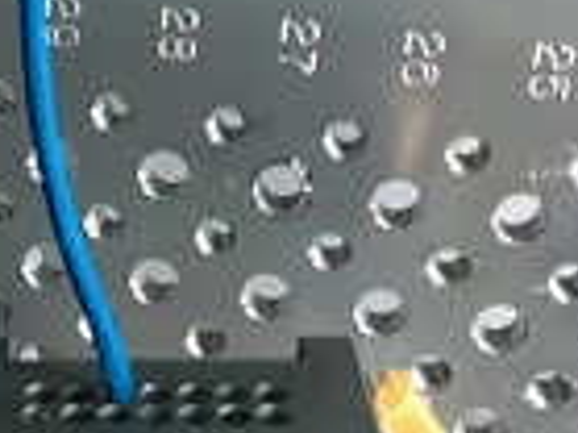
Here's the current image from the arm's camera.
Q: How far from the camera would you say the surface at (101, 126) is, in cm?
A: Roughly 21.4 centimeters.
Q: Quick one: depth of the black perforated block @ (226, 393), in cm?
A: Roughly 11.9 centimeters.
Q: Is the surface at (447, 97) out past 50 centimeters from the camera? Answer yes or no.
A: No.
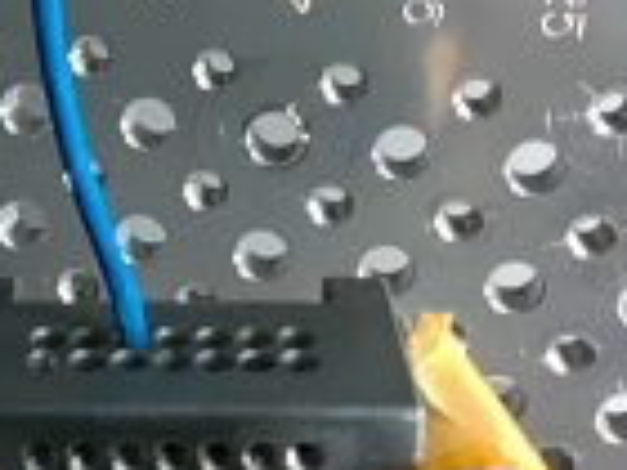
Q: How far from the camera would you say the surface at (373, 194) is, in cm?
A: Roughly 21.5 centimeters.
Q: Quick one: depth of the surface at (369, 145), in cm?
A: Roughly 21.2 centimeters.
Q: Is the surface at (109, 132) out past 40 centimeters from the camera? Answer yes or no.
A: No.
